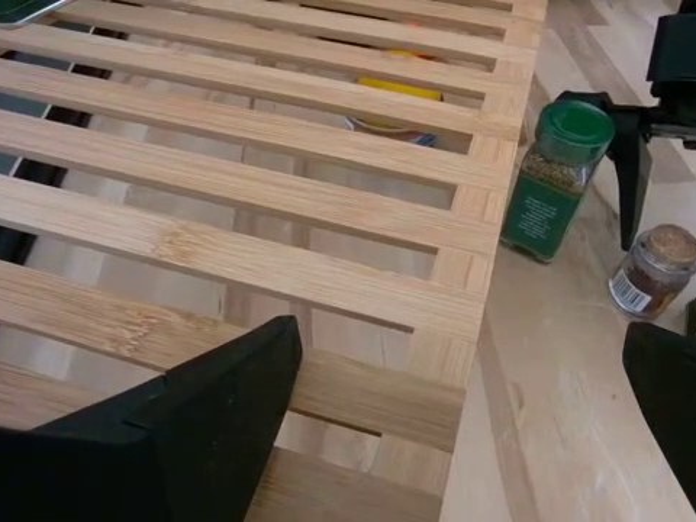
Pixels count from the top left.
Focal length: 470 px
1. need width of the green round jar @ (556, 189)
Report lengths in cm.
4.2
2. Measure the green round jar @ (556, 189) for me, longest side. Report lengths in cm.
10.8
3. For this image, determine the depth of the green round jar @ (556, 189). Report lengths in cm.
29.0
